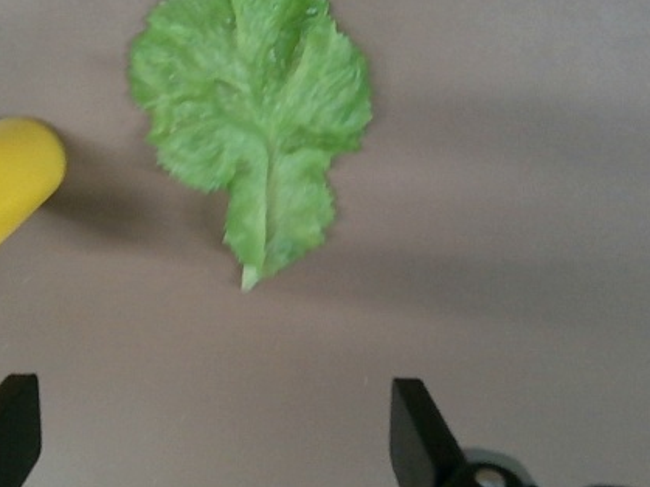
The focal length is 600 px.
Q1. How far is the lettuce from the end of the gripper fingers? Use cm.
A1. 16.4 centimeters

